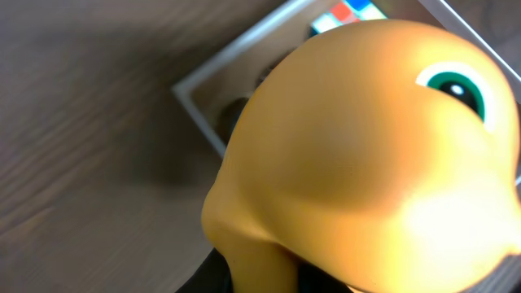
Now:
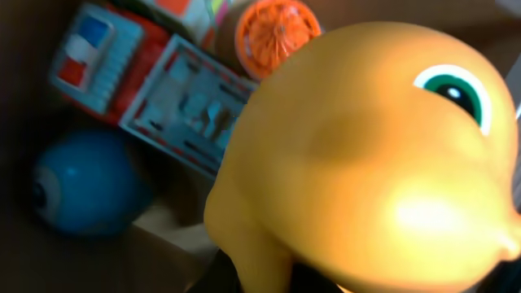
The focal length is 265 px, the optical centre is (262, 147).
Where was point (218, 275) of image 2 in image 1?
on the gripper
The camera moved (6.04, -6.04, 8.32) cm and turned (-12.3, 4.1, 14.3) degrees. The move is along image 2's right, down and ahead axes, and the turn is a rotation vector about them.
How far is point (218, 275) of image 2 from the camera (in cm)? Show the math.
Same point in image 1: it moves with the camera, so can't triangulate
Estimated depth ≈ 6.1 cm
